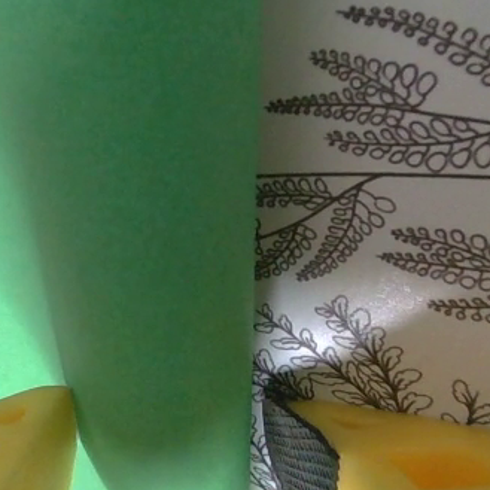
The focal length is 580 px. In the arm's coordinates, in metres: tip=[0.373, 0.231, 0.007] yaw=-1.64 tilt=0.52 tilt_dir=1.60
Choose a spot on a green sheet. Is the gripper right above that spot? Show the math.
Green sheet: at (36, 0)
Going straight down, the gripper lands at: (191, 408)
Gap right in the image: about -0.016 m
Gap up in the image: about 0.063 m
Image right, in the arm's axes = (cos(yaw), sin(yaw)) = (cos(-1.64), sin(-1.64)) = (-0.069, -0.998)
Image up, in the arm's axes = (-sin(yaw), cos(yaw)) = (0.998, -0.069)
Move = gap right * image right + gap up * image up = -0.016 * (-0.069, -0.998) + 0.063 * (0.998, -0.069) = (0.064, 0.012) m
New position = tip + move = (0.373, 0.231) + (0.064, 0.012) = (0.437, 0.243) m
Distance to move = sqrt(0.064^2 + 0.012^2) = 0.065 m
Lined up (within 0.02 m)? 0.065 >= 0.02, so no
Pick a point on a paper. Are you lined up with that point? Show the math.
Paper: at (456, 186)
Going straight down, the gripper lands at: (191, 408)
Gap right in the image: about 0.031 m
Gap up in the image: about 0.046 m
Image right, in the arm's axes = (cos(yaw), sin(yaw)) = (cos(-1.64), sin(-1.64)) = (-0.069, -0.998)
Image up, in the arm's axes = (-sin(yaw), cos(yaw)) = (0.998, -0.069)
Move = gap right * image right + gap up * image up = 0.031 * (-0.069, -0.998) + 0.046 * (0.998, -0.069) = (0.044, -0.034) m
New position = tip + move = (0.373, 0.231) + (0.044, -0.034) = (0.417, 0.197) m
Distance to move = sqrt(0.044^2 + (-0.034)^2) = 0.056 m
Lined up (within 0.02 m)? 0.056 >= 0.02, so no
